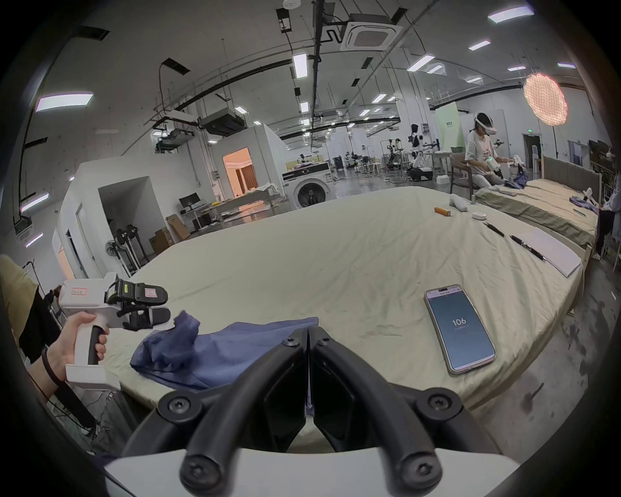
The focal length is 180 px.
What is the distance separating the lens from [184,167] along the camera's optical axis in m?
5.403

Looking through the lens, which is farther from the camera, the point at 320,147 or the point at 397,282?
the point at 320,147

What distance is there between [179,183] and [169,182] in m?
0.451

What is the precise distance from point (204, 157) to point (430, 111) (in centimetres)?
878.6

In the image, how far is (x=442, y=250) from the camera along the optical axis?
14.39 inches

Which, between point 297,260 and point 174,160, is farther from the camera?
point 174,160

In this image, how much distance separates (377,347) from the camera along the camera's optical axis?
8.70 inches

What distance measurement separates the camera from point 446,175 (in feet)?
11.643

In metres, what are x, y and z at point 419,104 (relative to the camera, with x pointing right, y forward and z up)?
(4.055, 4.618, 5.391)

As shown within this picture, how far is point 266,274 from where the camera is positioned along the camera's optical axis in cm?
48.8

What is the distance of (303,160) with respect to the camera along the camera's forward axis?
7205 millimetres

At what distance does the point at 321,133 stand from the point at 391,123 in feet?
11.041

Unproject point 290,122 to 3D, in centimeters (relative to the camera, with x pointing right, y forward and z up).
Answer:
(-98.8, 752.2, 611.8)

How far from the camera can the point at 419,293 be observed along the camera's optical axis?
28.1 cm

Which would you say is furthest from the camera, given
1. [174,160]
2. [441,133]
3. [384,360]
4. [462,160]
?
[174,160]

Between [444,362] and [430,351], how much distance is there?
0.026m

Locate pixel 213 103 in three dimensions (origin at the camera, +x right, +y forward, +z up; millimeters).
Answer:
(-4268, 5637, 6361)

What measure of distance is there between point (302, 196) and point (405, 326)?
219.2cm

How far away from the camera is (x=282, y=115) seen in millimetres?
7334

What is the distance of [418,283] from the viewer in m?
0.305

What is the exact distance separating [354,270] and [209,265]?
22.18 inches

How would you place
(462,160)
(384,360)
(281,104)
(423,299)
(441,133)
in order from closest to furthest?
1. (384,360)
2. (423,299)
3. (462,160)
4. (441,133)
5. (281,104)

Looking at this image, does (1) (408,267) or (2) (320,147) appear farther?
(2) (320,147)
